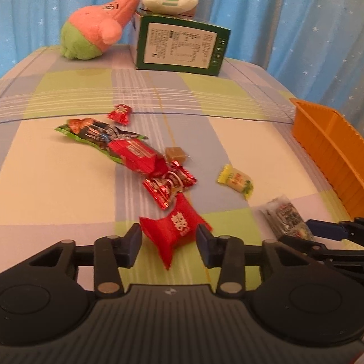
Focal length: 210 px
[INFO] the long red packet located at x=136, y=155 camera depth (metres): 0.192
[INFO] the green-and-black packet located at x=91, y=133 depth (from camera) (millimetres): 233
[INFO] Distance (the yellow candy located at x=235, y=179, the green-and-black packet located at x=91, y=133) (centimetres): 17.8
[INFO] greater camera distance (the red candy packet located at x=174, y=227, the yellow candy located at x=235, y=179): yellow candy
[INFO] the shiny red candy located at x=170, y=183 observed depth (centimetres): 21.3
